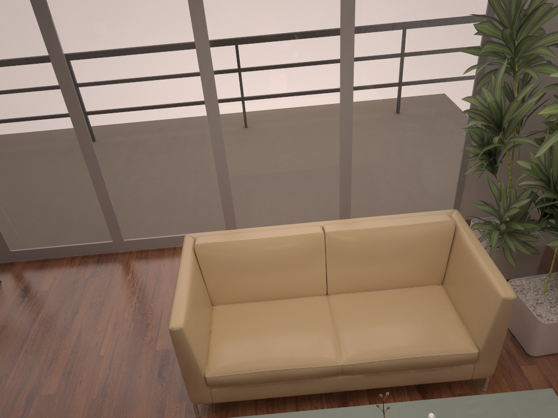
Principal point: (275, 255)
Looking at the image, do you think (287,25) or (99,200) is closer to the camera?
(287,25)

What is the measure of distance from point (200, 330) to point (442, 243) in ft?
5.14

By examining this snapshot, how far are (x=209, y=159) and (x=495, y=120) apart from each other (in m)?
2.10

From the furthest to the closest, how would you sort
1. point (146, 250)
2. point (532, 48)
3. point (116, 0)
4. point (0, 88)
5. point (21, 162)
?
1. point (146, 250)
2. point (21, 162)
3. point (0, 88)
4. point (116, 0)
5. point (532, 48)

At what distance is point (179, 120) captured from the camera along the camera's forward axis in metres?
3.68

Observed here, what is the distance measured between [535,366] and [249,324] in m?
1.83

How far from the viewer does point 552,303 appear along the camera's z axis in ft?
10.1

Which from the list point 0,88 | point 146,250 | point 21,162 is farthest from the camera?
point 146,250

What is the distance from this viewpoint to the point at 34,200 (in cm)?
403

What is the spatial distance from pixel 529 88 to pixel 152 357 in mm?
2943

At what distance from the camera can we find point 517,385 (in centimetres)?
293

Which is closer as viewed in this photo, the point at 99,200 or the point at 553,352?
the point at 553,352

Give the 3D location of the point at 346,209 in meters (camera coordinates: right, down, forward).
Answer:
(0.63, -0.41, 4.24)

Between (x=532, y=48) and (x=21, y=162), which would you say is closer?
(x=532, y=48)

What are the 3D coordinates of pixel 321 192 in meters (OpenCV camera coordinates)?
(0.40, -0.54, 4.13)

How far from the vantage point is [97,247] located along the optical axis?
433cm

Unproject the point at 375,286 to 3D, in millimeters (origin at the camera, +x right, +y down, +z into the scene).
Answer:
(639, 195, 3083)

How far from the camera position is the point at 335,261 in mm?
3006

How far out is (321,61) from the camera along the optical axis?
137 inches

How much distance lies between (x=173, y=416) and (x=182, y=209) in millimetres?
1847

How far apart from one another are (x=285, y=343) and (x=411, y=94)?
218 centimetres

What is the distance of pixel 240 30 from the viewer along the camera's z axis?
10.9ft

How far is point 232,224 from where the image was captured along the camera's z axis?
4.27m
